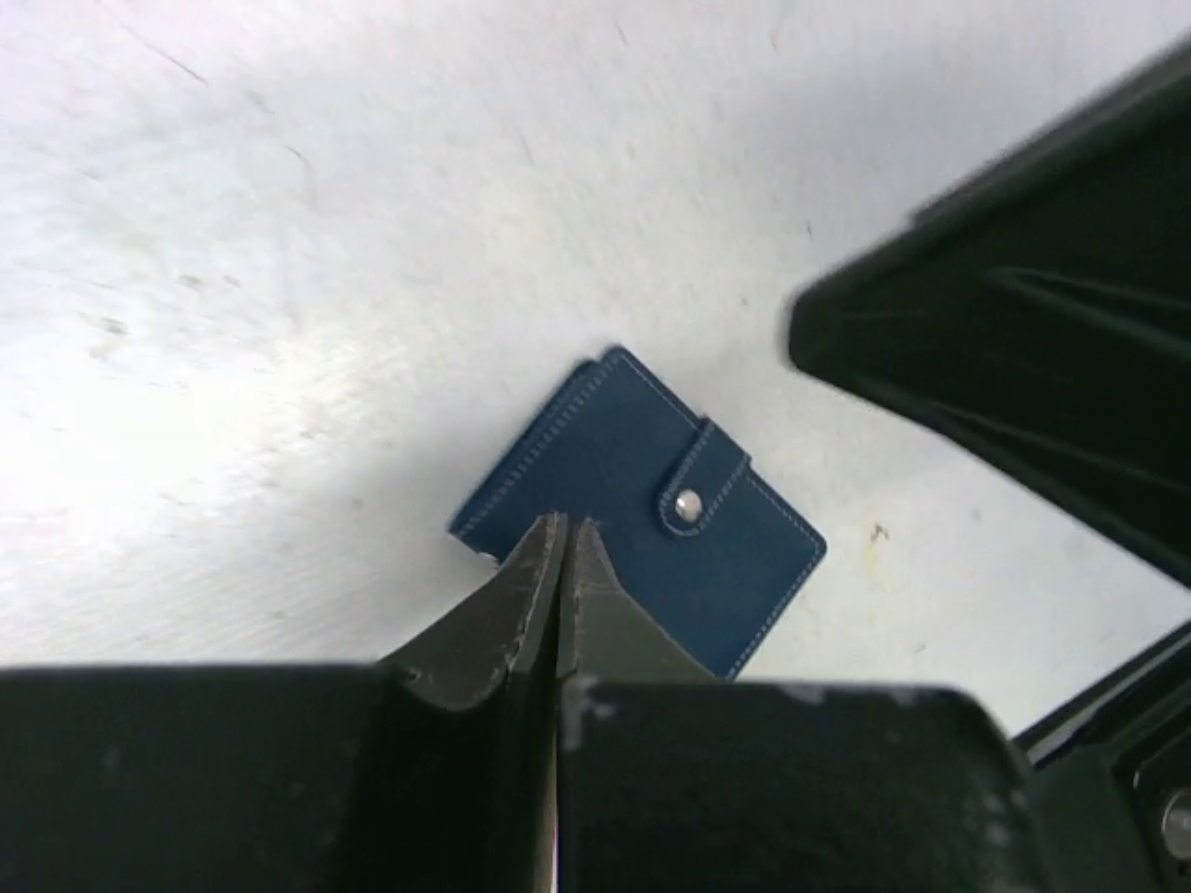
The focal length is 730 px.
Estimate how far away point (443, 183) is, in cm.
22.8
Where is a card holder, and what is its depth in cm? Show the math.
Pixel: (709, 549)
Endpoints: (525, 432), (775, 619)
Apparent span = √((775 − 525)² + (619 − 432)²) = 312 px
True span ≈ 10.5 cm
Depth = focal length × true span ÷ apparent span = 730 × 10.5 ÷ 312 = 24.6 cm
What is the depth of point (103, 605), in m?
0.204
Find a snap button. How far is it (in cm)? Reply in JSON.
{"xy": [689, 506], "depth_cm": 23.1}
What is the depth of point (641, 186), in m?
0.246
